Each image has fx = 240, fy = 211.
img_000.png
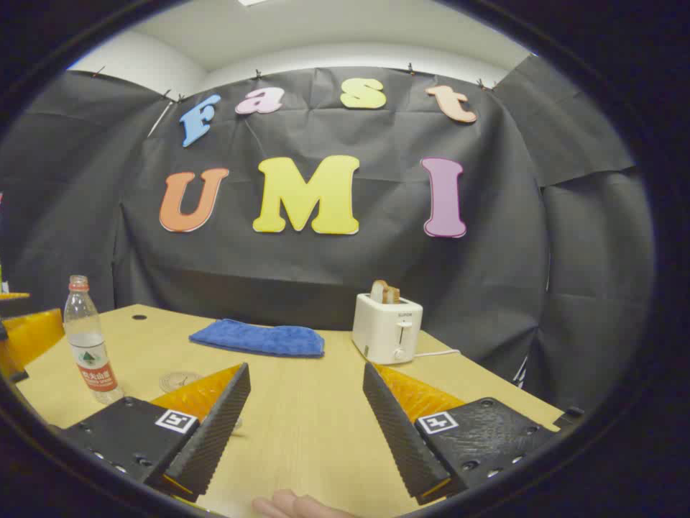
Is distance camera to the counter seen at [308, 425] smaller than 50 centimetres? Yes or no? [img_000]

Yes.

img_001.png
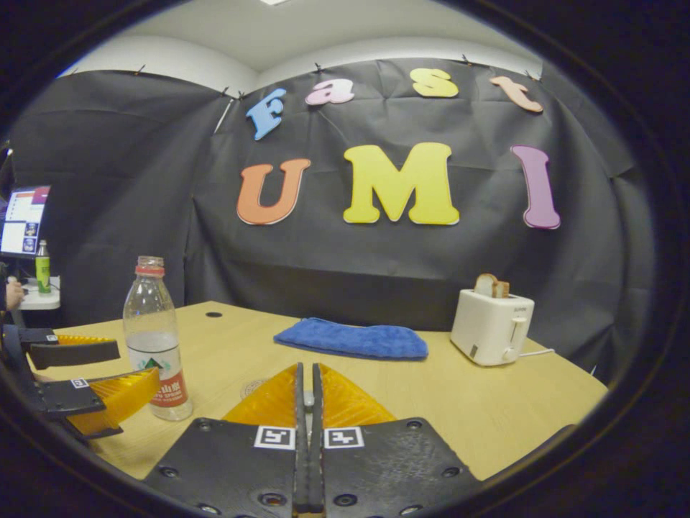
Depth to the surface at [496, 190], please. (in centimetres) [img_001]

It's 63 centimetres away.

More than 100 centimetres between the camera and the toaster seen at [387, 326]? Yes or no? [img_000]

No.

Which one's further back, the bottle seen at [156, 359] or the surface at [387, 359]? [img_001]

I think the surface at [387, 359].

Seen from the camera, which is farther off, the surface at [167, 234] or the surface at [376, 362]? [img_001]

That would be the surface at [167, 234].

